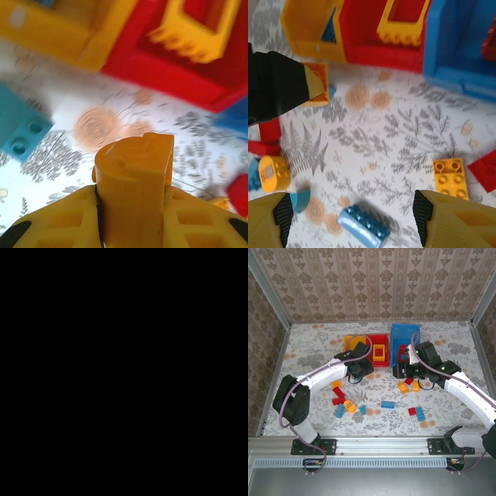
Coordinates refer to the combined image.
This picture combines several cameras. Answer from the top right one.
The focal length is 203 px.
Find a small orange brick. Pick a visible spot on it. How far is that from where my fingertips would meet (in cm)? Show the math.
Where the fingertips would meet: at (352, 200), depth ≈ 9.3 cm
Small orange brick: at (450, 178), depth ≈ 22.4 cm
Ahead = object depth − fingertip depth = 22.4 − 9.3 = 13.1 cm
Right of the fingertips ≈ 11.1 cm
Down from the fingertips ≈ 2.6 cm
Total distance = √(ahead² + right² + down²) = √(13.1² + 11.1² + 2.6²) = 17.4 cm
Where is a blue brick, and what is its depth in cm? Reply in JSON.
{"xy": [365, 227], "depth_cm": 24.8}
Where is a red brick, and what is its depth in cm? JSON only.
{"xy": [493, 168], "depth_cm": 20.5}
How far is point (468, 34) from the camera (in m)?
0.26
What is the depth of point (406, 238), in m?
0.25
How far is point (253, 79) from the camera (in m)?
0.16
